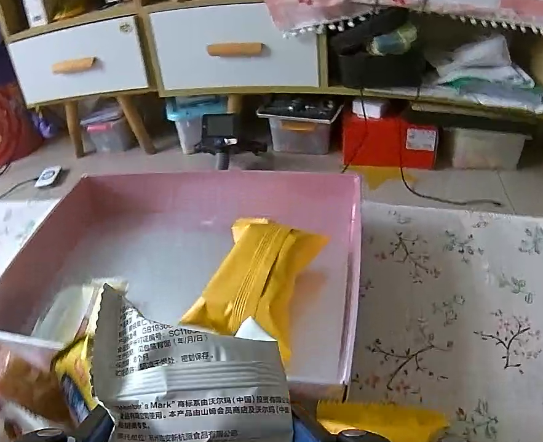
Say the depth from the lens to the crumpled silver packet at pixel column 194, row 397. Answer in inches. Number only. 4.3
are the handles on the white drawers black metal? no, they're light wood-coloured
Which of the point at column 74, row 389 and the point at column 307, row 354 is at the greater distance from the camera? point at column 307, row 354
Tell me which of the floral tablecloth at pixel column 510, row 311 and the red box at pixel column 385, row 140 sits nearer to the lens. floral tablecloth
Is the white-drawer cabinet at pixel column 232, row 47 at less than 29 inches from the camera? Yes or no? No.
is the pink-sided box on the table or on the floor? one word table
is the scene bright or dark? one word bright
